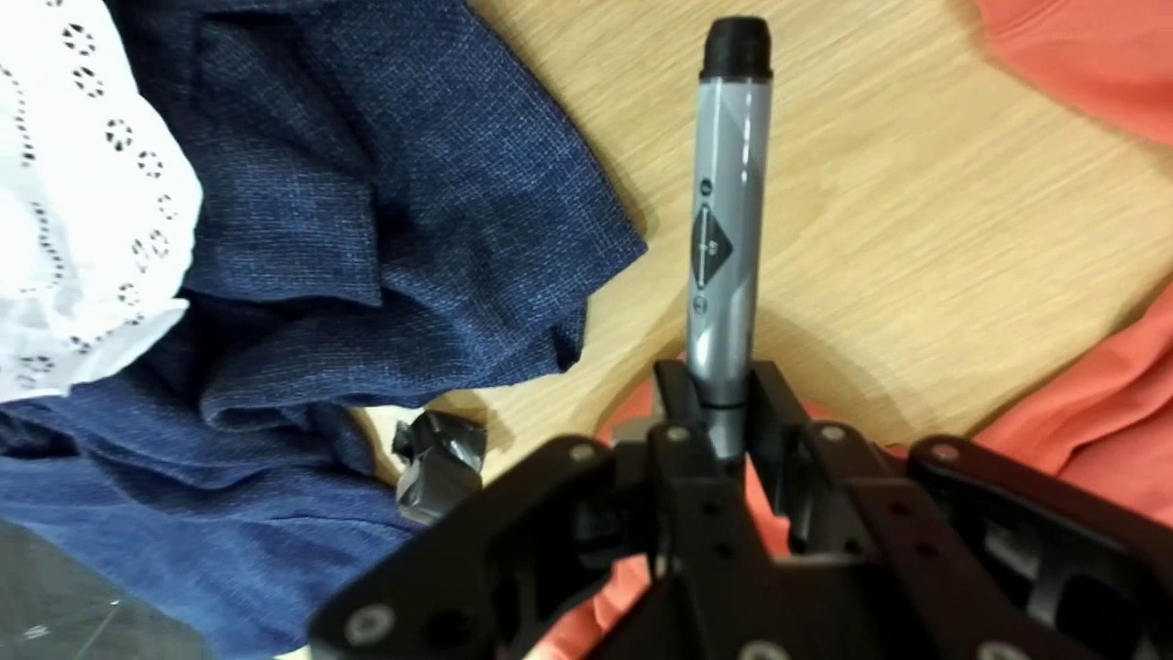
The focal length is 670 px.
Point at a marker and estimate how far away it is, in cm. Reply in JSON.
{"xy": [729, 210], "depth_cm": 14.0}
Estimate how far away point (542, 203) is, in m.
0.356
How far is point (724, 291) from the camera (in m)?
0.147
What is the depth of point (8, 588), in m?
1.513
